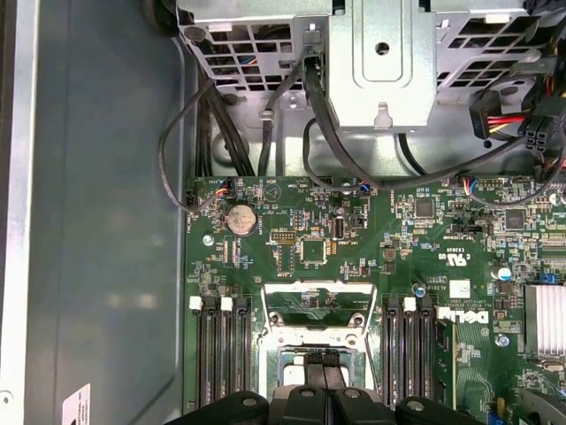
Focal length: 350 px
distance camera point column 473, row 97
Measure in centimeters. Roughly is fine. About 25 centimeters
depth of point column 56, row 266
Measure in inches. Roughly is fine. About 5 inches
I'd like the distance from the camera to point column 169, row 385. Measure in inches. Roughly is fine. About 9 inches
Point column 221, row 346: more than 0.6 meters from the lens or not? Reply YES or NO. NO
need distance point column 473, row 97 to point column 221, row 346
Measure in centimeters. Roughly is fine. About 25 centimeters
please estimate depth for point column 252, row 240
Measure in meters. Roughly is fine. About 0.24 meters
